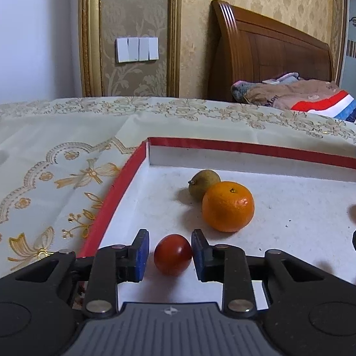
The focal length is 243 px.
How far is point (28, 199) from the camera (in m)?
0.23
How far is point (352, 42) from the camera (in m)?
2.33
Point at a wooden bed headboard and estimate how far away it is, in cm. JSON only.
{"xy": [266, 59], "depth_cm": 120.6}
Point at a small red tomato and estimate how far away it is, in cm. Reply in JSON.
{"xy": [173, 255], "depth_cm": 14.0}
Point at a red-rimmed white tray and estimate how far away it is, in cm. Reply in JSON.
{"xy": [114, 201], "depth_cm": 18.9}
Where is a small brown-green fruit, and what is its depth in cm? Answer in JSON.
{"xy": [203, 180], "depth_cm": 21.9}
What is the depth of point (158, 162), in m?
0.28
